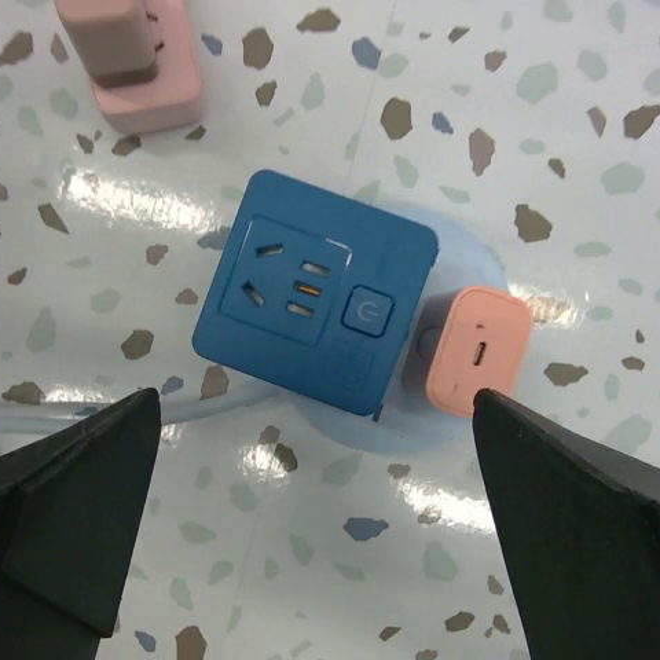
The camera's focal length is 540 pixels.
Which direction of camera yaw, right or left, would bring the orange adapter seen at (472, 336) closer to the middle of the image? right
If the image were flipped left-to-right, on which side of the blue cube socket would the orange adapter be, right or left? left
